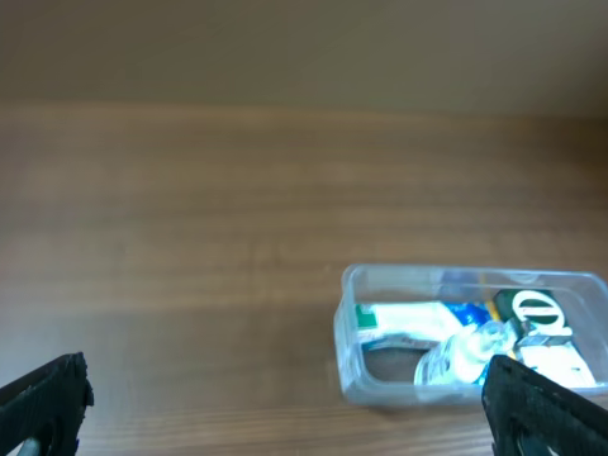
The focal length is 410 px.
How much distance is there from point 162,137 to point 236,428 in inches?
17.75

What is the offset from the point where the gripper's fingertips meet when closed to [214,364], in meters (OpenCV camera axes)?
(-0.095, 0.117, 0.356)

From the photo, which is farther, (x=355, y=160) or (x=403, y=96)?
(x=403, y=96)

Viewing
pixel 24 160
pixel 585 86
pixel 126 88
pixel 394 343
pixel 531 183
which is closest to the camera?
pixel 394 343

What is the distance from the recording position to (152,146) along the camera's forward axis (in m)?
0.637

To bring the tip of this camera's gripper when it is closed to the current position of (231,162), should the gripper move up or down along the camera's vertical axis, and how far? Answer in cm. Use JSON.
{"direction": "up", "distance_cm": 13.6}

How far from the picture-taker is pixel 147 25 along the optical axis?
58.5cm

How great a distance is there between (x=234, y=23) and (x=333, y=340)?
0.472 metres

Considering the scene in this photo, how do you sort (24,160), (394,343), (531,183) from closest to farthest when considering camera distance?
(394,343)
(24,160)
(531,183)

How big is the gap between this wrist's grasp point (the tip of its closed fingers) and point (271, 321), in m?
0.408

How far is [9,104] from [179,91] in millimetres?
271

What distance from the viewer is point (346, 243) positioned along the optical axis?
0.582 metres

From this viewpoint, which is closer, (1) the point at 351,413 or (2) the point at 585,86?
(1) the point at 351,413

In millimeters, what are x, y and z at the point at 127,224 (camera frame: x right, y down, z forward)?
(-237, -4, 542)

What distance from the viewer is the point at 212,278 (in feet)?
1.690

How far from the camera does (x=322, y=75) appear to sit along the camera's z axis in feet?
2.313

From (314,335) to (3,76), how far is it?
607 mm

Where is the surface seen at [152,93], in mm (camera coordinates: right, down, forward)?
(-254, -226, 678)

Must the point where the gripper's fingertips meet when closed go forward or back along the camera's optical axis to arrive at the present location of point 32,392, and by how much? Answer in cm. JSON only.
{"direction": "back", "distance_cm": 2.2}

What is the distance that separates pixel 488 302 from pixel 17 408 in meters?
0.531

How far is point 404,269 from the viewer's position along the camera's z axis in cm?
45.5

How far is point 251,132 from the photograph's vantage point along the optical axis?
0.690 meters

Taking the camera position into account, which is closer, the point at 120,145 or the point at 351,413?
the point at 351,413

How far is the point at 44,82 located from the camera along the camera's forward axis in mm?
629

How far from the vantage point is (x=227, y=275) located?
0.521 meters

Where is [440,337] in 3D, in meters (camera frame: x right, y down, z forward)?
(0.155, 0.125, 0.475)

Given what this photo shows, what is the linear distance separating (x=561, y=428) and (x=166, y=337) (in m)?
0.447
